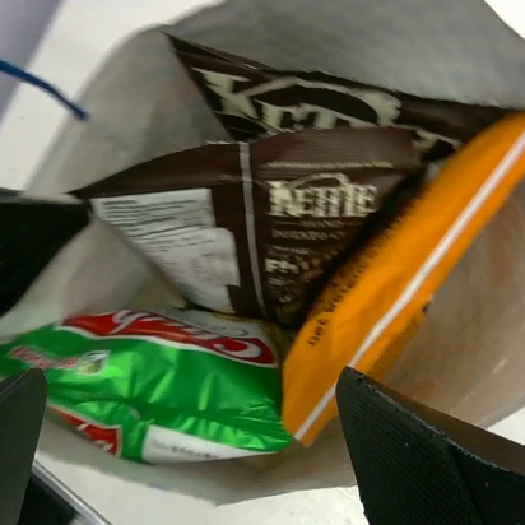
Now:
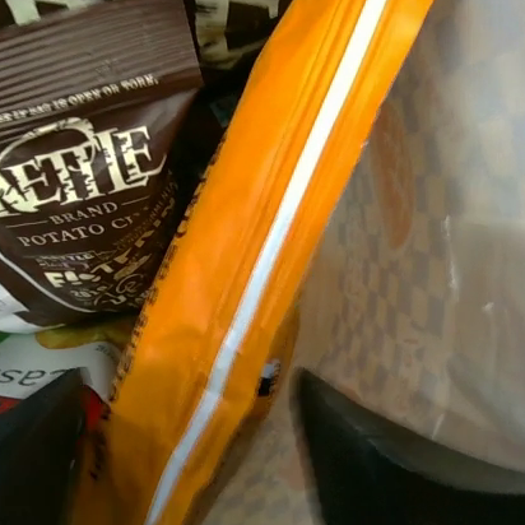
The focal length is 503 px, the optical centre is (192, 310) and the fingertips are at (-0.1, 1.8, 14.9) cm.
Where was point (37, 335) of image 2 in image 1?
[212, 313]
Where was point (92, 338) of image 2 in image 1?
[252, 321]
